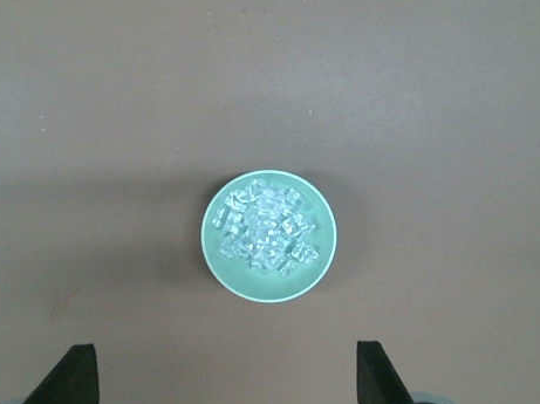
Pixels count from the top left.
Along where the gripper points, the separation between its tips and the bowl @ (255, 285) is 307 millimeters.
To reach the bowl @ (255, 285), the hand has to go right.
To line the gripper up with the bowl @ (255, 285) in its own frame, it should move 13 millimeters to the right and 80 millimeters down.
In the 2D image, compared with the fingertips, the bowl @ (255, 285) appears higher.
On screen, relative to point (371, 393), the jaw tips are higher.
